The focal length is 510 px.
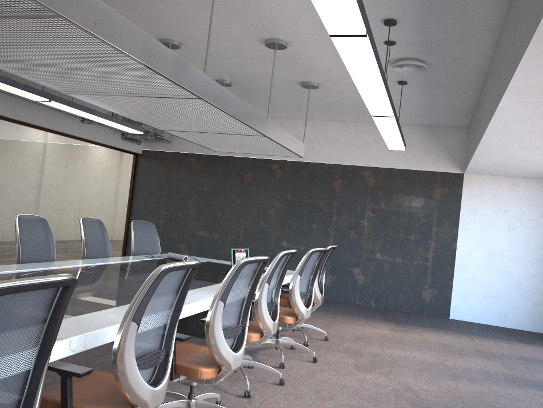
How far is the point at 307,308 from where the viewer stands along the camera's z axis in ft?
16.6

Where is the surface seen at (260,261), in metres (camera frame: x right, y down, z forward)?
(-0.07, 0.36, 3.12)

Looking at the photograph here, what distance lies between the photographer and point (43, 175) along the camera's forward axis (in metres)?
8.40

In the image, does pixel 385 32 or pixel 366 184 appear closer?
pixel 385 32

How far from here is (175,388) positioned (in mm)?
3969

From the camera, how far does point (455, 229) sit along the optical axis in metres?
8.86

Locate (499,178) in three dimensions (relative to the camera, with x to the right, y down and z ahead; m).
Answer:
(3.91, -0.43, 8.70)

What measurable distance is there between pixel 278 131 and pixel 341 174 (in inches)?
149

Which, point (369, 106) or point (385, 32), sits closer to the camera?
point (369, 106)

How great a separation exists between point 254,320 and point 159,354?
442 cm

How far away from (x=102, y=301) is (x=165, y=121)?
2701 millimetres

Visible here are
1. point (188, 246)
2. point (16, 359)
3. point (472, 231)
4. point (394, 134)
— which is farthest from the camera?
point (188, 246)

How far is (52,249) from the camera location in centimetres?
525

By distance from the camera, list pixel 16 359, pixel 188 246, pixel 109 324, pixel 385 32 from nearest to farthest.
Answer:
pixel 16 359, pixel 109 324, pixel 385 32, pixel 188 246

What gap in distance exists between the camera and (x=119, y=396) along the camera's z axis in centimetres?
250

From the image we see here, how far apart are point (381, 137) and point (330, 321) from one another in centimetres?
372

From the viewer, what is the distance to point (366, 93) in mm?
3949

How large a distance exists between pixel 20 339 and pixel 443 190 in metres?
8.28

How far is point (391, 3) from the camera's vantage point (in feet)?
14.3

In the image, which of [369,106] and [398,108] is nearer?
[369,106]

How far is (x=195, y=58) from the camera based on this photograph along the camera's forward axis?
6584 mm

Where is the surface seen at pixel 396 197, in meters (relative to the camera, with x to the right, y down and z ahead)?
(2.28, -0.11, 9.20)

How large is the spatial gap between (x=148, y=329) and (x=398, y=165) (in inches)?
293
